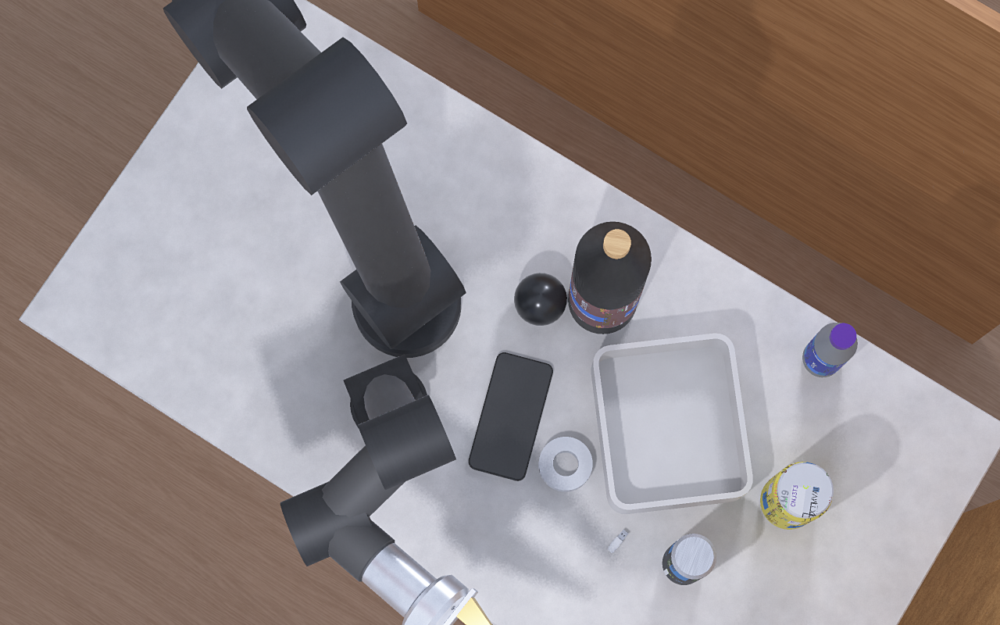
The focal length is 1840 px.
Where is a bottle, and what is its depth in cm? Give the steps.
Pixel: (830, 349)
Edges: (816, 335), (844, 363)
Apparent size = sqrt((844 - 816)^2 + (363 - 335)^2) = 40 px
Physical size: about 4.7 cm
Distance from the camera = focal length * physical size / apparent size = 1840 * 4.7 / 40 = 216.2 cm
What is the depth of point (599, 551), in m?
2.279
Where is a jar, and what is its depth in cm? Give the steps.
Pixel: (797, 495)
Edges: (779, 472), (814, 519)
Apparent size = sqrt((814 - 779)^2 + (519 - 472)^2) = 59 px
Physical size: about 6.8 cm
Distance from the camera = focal length * physical size / apparent size = 1840 * 6.8 / 59 = 212.1 cm
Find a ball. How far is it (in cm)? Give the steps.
Pixel: (540, 299)
Edges: (514, 299), (566, 299)
Apparent size = 566 - 514 = 52 px
Physical size: about 6.5 cm
Distance from the camera = focal length * physical size / apparent size = 1840 * 6.5 / 52 = 230.0 cm
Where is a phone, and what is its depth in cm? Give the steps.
Pixel: (510, 416)
Edges: (495, 474), (526, 358)
Apparent size = sqrt((526 - 495)^2 + (474 - 358)^2) = 120 px
Physical size: about 15.1 cm
Distance from the camera = focal length * physical size / apparent size = 1840 * 15.1 / 120 = 231.5 cm
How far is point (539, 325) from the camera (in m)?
2.303
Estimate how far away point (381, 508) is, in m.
2.290
